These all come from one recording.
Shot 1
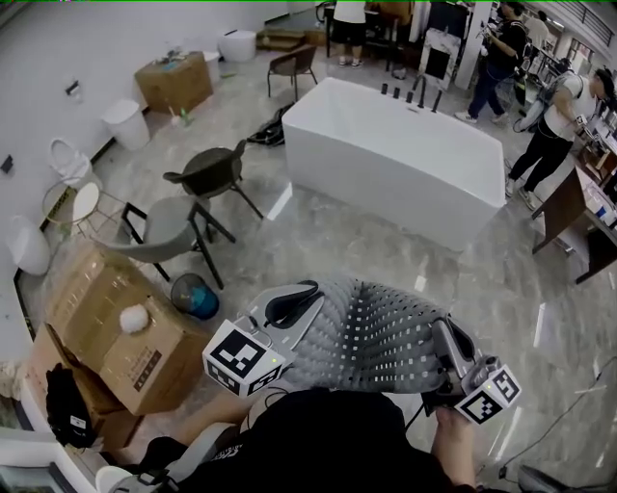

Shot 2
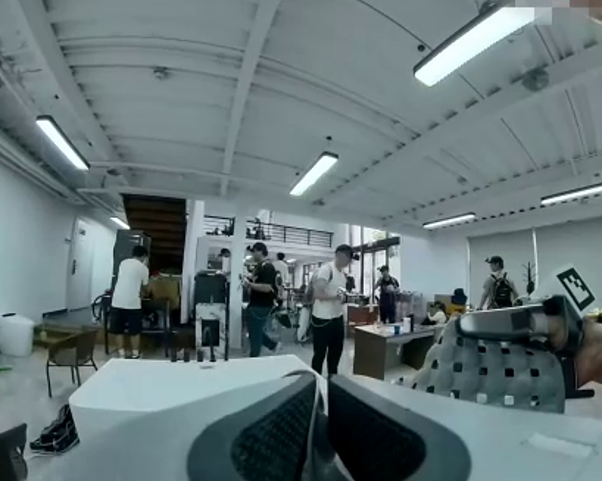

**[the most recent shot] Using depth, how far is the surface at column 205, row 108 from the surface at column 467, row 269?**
approximately 19.9 feet

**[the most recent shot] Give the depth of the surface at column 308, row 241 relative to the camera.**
approximately 18.8 feet

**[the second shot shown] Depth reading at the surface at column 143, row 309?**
approximately 10.0 feet

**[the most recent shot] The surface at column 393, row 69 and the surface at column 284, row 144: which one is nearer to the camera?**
the surface at column 393, row 69

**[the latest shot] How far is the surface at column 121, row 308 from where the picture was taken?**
approximately 8.3 feet

